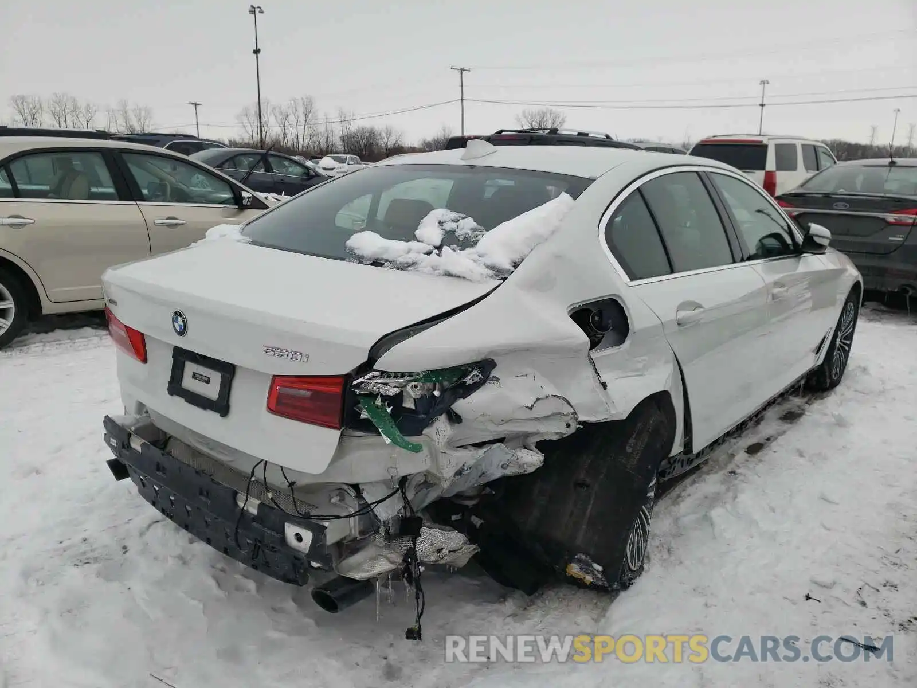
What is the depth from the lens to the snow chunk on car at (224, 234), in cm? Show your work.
Edges: (192, 243), (249, 243)
Actual size parallel to the image plane ≈ 26.2 cm
Size in the image = 249 - 192 = 57 px
Focal length ≈ 700 px
Depth = focal length · actual size / size in the image = 700 · 26.2 / 57 = 321.8 cm
